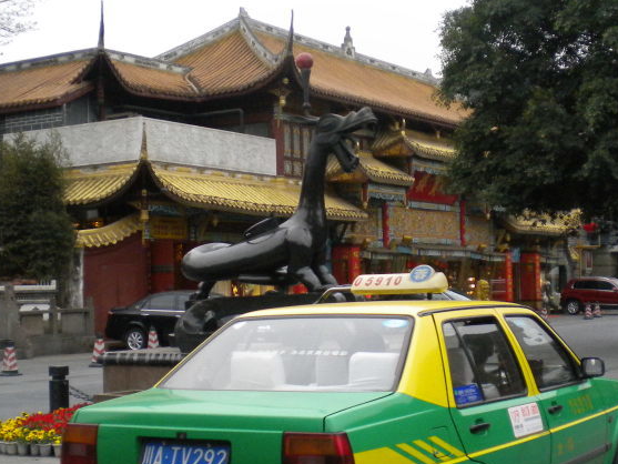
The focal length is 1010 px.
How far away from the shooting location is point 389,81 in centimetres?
4020

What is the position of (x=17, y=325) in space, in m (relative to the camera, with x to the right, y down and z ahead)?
(-6.65, 2.14, 23.10)

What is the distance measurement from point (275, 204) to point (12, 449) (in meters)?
19.8

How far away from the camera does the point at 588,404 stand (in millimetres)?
5917

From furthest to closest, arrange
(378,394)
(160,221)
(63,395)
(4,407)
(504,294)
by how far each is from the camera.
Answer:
(504,294), (160,221), (4,407), (63,395), (378,394)

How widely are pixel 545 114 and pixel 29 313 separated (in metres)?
12.5

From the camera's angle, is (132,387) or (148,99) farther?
(148,99)

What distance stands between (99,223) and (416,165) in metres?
13.1

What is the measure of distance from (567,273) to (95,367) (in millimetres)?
34722

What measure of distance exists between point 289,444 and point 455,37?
19.2 meters

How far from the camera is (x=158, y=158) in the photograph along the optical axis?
27579 millimetres

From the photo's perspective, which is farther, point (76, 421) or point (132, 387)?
point (132, 387)

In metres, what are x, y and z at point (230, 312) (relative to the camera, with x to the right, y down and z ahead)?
(-0.98, 1.00, 12.52)

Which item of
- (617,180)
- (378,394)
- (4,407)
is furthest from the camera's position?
(617,180)

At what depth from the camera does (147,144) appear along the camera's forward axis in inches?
1066

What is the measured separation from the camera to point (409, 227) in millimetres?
37086

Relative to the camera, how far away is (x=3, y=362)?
1958cm

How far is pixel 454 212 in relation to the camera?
3996 centimetres

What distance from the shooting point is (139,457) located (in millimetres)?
4303

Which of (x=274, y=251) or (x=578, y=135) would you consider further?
(x=578, y=135)

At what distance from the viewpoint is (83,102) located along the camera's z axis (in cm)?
2935

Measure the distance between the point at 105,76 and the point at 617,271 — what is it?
3770 cm

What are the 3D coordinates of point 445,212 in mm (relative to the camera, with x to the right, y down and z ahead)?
(5323, -752, 39400)
